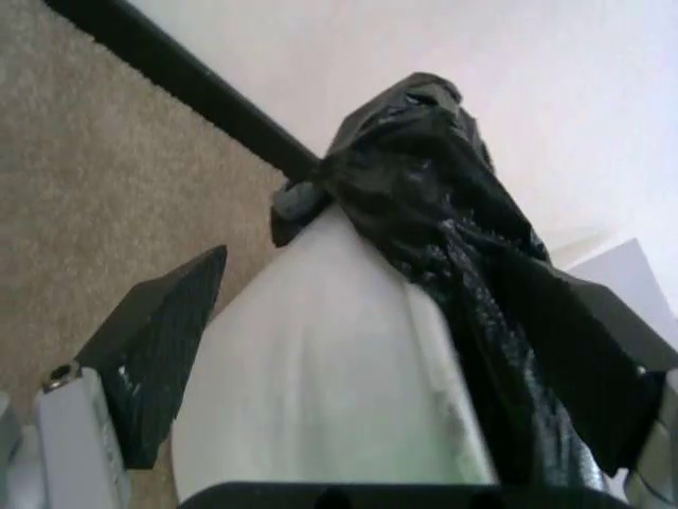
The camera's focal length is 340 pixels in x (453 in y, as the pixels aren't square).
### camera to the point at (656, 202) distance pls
761 millimetres

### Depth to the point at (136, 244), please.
339 millimetres

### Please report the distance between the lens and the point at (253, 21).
378 millimetres

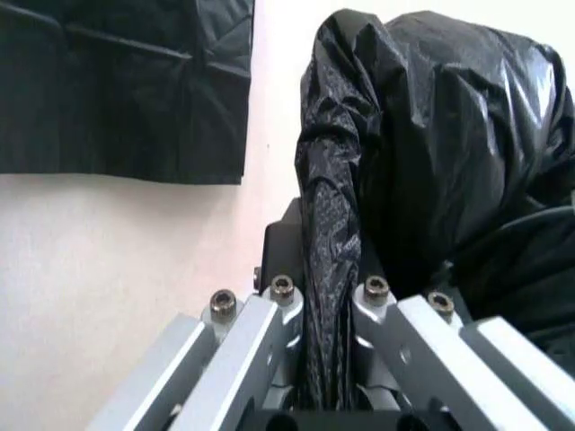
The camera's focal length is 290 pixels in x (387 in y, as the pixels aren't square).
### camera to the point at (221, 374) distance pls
62 millimetres

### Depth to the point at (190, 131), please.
374 millimetres

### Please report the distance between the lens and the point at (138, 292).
425 millimetres

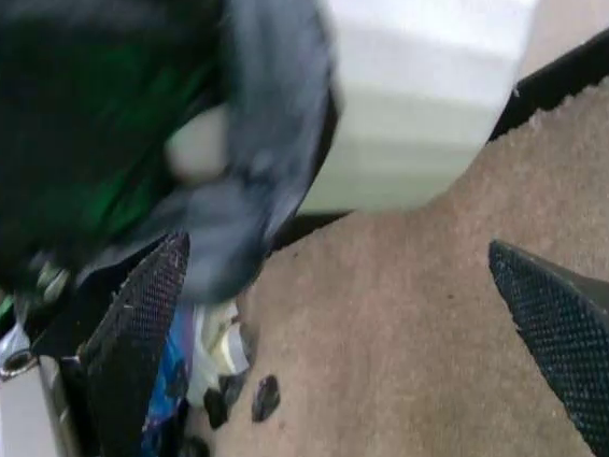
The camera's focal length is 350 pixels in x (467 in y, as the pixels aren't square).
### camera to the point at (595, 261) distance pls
382 millimetres

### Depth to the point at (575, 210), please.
419 millimetres

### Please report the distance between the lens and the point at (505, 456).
346 millimetres

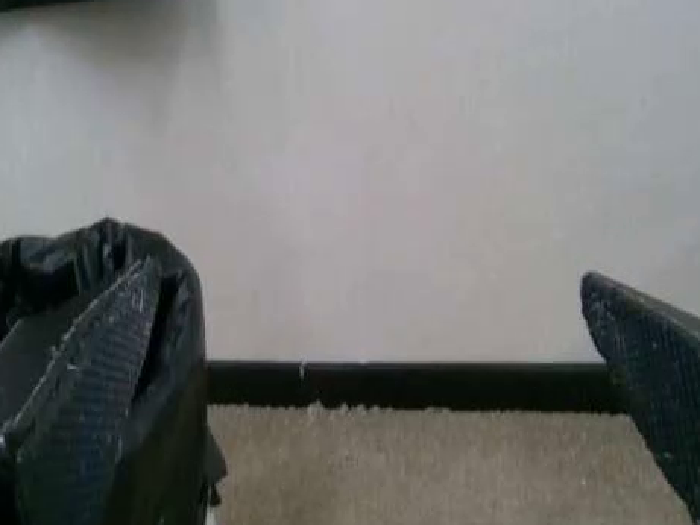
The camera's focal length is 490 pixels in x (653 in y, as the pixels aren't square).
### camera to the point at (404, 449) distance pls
590 millimetres

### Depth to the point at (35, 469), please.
63 millimetres

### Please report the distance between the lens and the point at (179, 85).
520 millimetres

